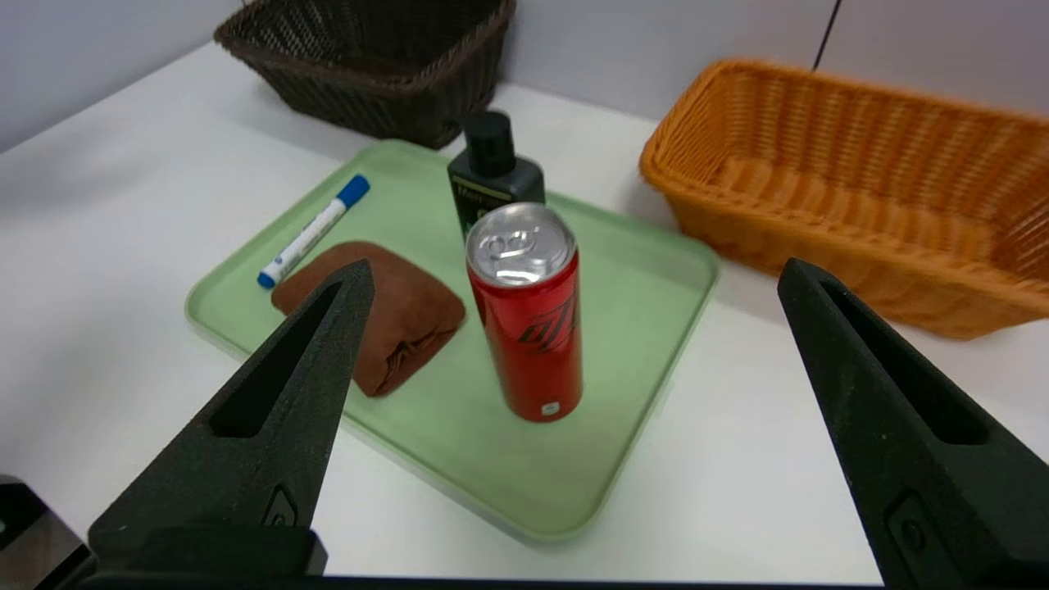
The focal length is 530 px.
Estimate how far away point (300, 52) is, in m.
0.642
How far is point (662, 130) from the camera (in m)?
0.419
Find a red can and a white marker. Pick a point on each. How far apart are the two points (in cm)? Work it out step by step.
Red can: pixel (522, 252), depth ≈ 25.6 cm
White marker: pixel (274, 267), depth ≈ 44.9 cm
Difference in the image plane ≈ 21.2 cm
Depth difference = 44.9 - 25.6 = 19.3 cm
Straight-line distance = sqrt(difference in the image plane^2 + depth difference^2) = sqrt(21.2^2 + 19.3^2) = 28.7 cm
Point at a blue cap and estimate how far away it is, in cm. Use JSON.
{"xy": [355, 189], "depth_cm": 50.9}
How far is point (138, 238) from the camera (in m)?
0.513
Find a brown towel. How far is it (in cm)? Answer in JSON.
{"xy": [416, 314], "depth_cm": 37.0}
